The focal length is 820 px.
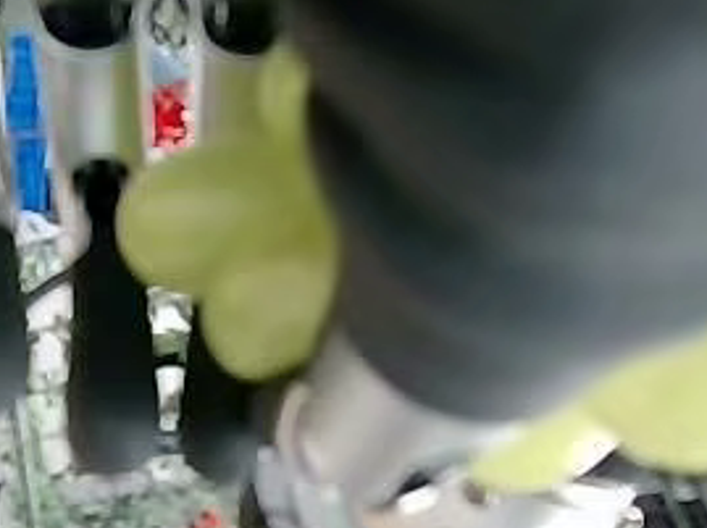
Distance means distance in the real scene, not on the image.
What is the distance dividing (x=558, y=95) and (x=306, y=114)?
0.03 meters

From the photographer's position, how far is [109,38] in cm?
14.6

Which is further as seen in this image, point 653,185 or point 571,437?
point 571,437

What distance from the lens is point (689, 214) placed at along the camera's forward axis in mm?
72

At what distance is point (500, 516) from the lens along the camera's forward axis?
0.21 meters

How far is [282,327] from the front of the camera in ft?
0.43

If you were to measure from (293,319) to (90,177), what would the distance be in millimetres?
56

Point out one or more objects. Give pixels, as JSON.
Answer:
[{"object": "grapes", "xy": [222, 256]}]

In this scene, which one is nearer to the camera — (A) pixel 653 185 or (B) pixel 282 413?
(A) pixel 653 185

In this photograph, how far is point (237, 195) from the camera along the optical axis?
132 mm

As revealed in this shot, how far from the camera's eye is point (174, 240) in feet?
0.44

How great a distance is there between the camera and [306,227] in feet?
0.42

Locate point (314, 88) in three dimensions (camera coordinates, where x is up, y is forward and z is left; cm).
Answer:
(1.7, 8.6, 0.4)

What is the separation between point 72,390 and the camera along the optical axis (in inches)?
5.77

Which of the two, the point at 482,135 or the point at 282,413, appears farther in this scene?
the point at 282,413

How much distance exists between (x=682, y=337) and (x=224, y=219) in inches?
2.72

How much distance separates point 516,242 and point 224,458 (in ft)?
0.32

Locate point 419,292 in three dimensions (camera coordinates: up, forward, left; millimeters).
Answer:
(-3, 88, -7)
